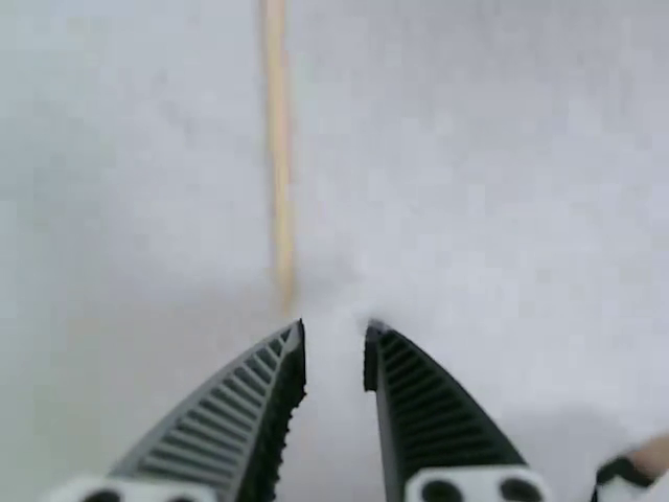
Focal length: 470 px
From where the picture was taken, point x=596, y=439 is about 18 centimetres away.
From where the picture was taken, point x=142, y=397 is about 20 centimetres away.
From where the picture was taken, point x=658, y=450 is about 18 centimetres away.
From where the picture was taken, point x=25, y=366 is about 20 centimetres away.
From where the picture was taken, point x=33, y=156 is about 17 centimetres away.
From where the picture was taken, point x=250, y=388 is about 10 centimetres away.
